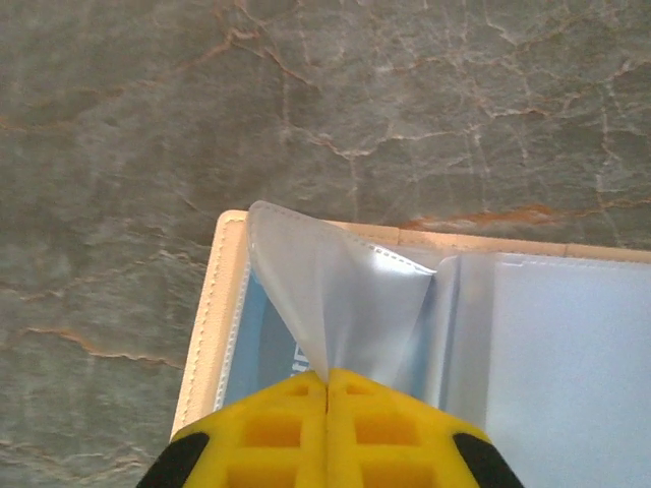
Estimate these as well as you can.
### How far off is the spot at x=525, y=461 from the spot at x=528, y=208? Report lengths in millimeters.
63 mm.

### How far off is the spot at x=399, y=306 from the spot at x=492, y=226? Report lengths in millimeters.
35 mm.

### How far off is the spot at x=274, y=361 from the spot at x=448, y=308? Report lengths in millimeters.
53 mm.

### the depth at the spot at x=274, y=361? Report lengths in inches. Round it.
5 in.

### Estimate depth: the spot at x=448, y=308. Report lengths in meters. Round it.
0.10 m.

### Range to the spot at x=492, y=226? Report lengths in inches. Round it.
4 in.

